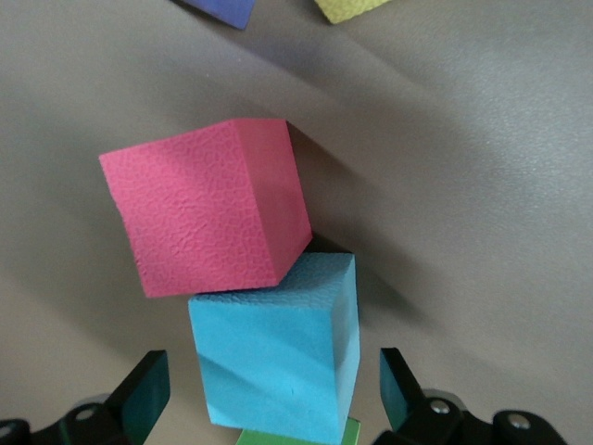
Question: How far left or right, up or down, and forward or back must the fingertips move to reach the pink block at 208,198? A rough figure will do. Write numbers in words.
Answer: two centimetres to the left / seven centimetres up / three centimetres back

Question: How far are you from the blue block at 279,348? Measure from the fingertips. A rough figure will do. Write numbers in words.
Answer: three centimetres

